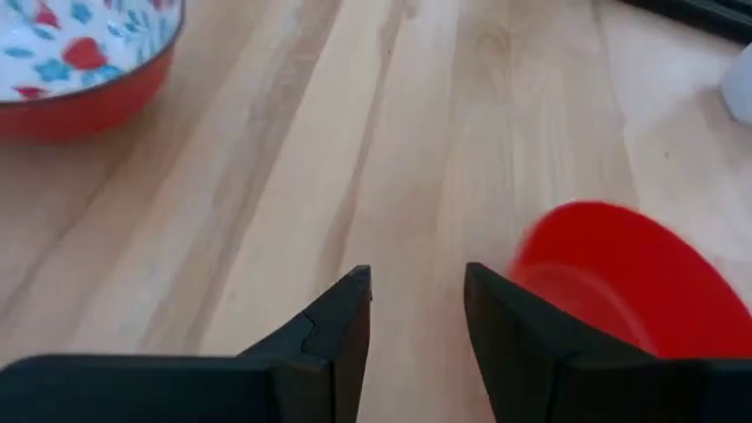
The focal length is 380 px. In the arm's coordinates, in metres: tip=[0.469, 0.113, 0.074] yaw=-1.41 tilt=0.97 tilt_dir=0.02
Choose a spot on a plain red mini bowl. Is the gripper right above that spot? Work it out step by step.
Plain red mini bowl: at (623, 276)
Where the gripper would land: (369, 345)
Gap right in the picture ≈ 0.129 m
Gap up in the picture ≈ 0.037 m
Picture right, in the arm's axes = (cos(yaw), sin(yaw)) = (cos(-1.41), sin(-1.41)) = (0.160, -0.987)
Picture up, in the arm's axes = (-sin(yaw), cos(yaw)) = (0.987, 0.160)
Move = gap right × picture right + gap up × picture up = 0.129 × (0.160, -0.987) + 0.037 × (0.987, 0.160) = (0.057, -0.121) m
Goal = tip + move = (0.469, 0.113) + (0.057, -0.121) = (0.526, -0.008) m
Distance to move = √(0.057² + (-0.121)²) = 0.134 m
Lined up (within 0.02 m)? 0.134 ≥ 0.02, so no
